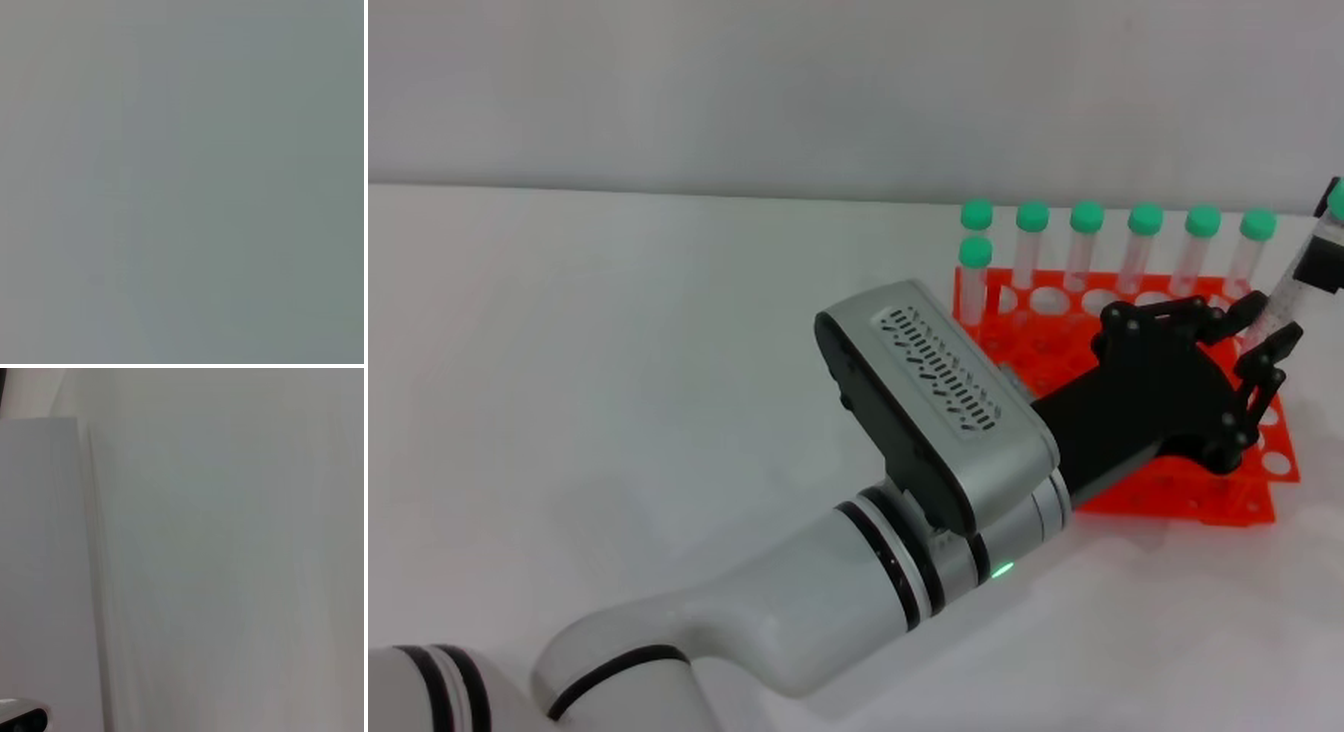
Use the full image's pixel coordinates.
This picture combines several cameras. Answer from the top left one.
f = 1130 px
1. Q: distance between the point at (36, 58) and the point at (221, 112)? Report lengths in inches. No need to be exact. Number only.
3
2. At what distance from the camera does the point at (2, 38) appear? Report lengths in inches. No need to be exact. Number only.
14
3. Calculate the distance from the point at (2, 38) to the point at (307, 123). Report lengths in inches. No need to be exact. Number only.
5
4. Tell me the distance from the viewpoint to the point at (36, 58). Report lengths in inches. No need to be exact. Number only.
14
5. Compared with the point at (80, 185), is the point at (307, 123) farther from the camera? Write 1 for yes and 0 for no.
1
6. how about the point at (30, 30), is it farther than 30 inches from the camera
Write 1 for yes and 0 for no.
0
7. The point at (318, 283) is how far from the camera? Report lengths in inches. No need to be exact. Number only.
17
